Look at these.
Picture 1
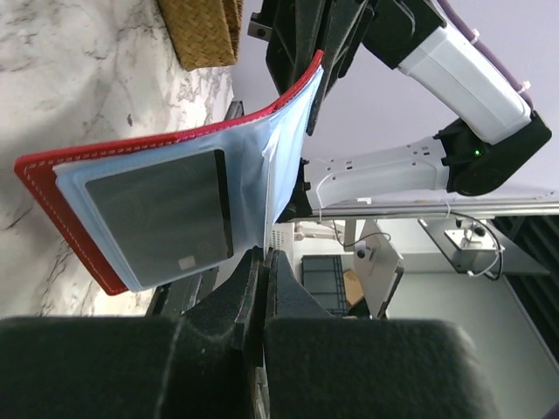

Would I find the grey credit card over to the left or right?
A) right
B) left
B
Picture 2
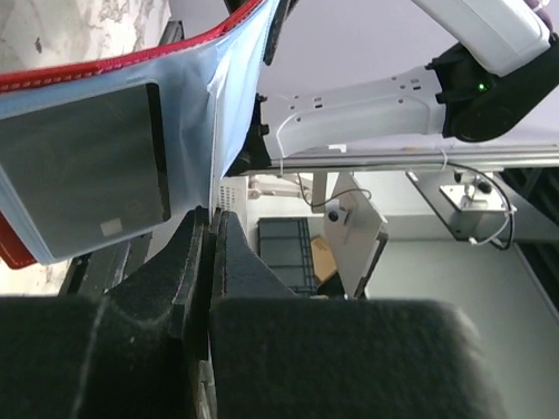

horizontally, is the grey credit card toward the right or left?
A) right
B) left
B
